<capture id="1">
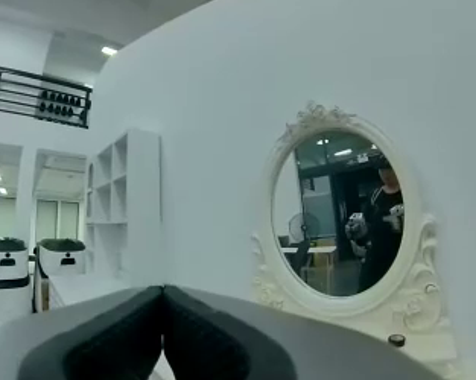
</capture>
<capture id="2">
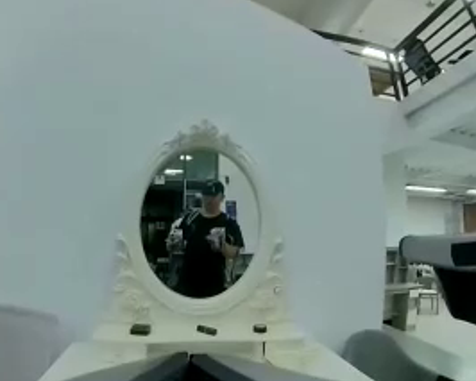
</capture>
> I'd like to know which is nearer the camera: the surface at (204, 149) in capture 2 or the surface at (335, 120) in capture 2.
the surface at (204, 149) in capture 2
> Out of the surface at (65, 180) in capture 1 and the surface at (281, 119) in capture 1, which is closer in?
the surface at (281, 119) in capture 1
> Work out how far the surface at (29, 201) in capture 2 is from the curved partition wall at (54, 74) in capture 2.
58.0 cm
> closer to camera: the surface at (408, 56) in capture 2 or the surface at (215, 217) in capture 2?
the surface at (215, 217) in capture 2
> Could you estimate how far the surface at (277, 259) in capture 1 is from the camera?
88.0 cm
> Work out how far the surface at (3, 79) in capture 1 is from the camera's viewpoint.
196.4 cm
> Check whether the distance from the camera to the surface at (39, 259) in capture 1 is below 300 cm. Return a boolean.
true
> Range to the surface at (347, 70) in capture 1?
78.7 cm
